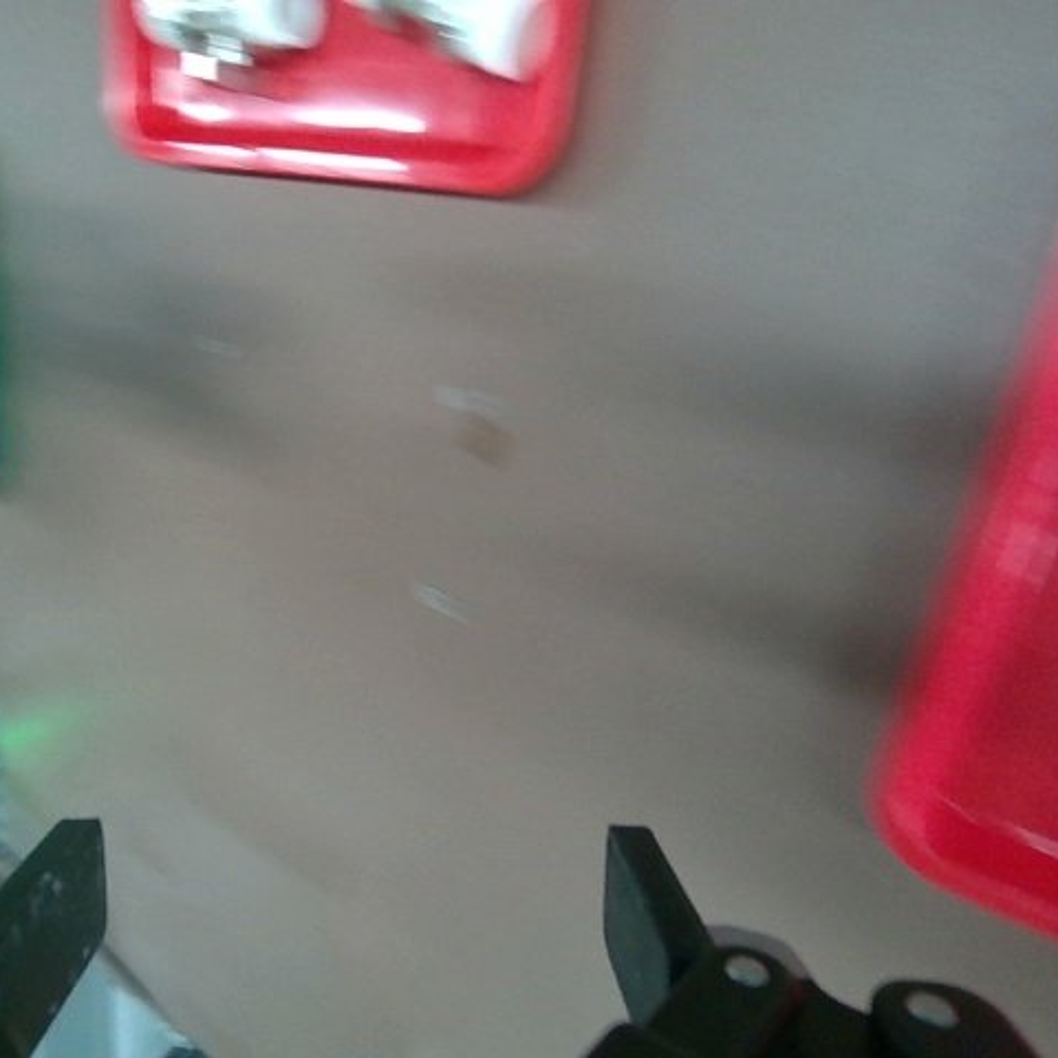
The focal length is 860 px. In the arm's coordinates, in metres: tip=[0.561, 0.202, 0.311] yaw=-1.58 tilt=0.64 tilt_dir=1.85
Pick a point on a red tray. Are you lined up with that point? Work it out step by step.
Red tray: at (366, 109)
Where the gripper would land if lowered straight down: (768, 500)
Error right in the picture ≈ -0.237 m
Error up in the picture ≈ 0.199 m
Picture right, in the arm's axes = (cos(yaw), sin(yaw)) = (cos(-1.58), sin(-1.58)) = (-0.009, -1.000)
Picture up, in the arm's axes = (-sin(yaw), cos(yaw)) = (1.000, -0.009)
Move = error right × picture right + error up × picture up = -0.237 × (-0.009, -1.000) + 0.199 × (1.000, -0.009) = (0.201, 0.235) m
New position = tip + move = (0.561, 0.202) + (0.201, 0.235) = (0.762, 0.437) m
Distance to move = √(0.201² + 0.235²) = 0.309 m
Lined up (within 0.02 m)? 0.309 ≥ 0.02, so no
